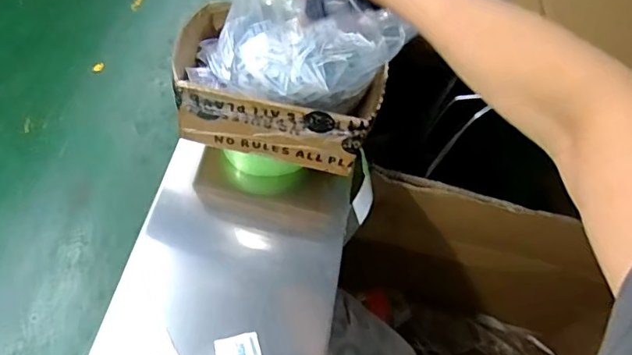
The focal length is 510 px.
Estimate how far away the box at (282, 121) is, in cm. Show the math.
Edges: (172, 55), (368, 133)
Actual size: about 25.4 cm
Apparent size = sqrt((368 - 172)^2 + (133 - 55)^2) = 211 px
Distance from the camera = focal length * actual size / apparent size = 510 * 25.4 / 211 = 61.4 cm
